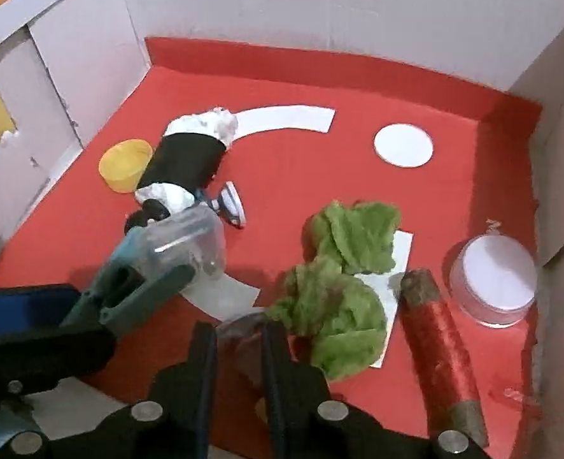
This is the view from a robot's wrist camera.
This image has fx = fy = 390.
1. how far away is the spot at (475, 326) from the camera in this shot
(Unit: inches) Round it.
6 in
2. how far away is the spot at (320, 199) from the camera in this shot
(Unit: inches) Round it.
7 in
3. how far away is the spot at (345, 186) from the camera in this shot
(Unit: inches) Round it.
7 in
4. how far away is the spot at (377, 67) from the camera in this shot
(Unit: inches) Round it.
8 in
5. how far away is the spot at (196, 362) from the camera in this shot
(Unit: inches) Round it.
4 in
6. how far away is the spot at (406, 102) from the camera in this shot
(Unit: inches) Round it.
8 in
